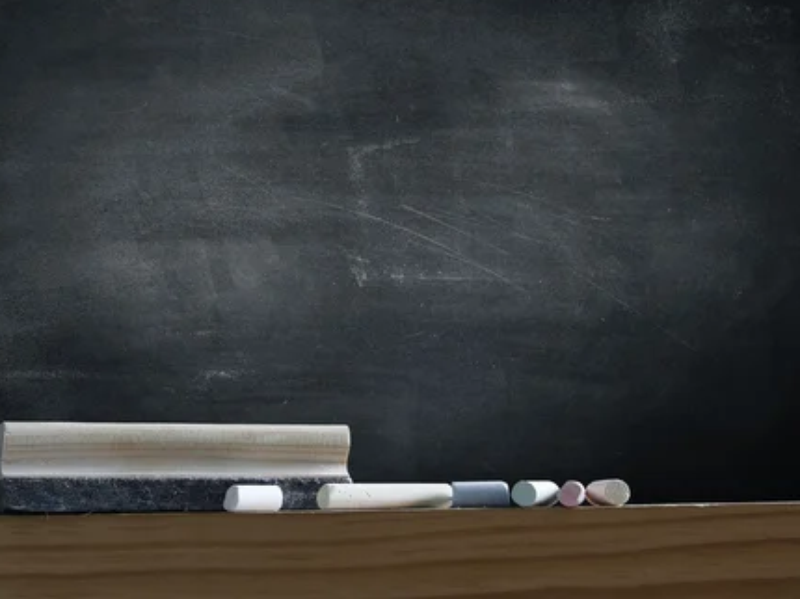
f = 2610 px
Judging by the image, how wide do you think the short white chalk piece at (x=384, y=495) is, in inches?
0.3 inches
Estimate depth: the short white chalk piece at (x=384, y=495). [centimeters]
102.6 centimeters
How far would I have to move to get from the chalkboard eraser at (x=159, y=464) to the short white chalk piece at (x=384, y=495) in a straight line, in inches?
3.6 inches
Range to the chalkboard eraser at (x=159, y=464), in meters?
1.009 meters
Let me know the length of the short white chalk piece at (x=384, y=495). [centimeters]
5.3 centimeters
